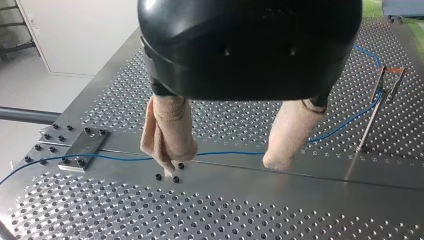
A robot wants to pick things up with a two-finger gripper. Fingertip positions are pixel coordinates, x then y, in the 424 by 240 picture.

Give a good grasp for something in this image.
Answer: [[373, 73], [400, 98]]

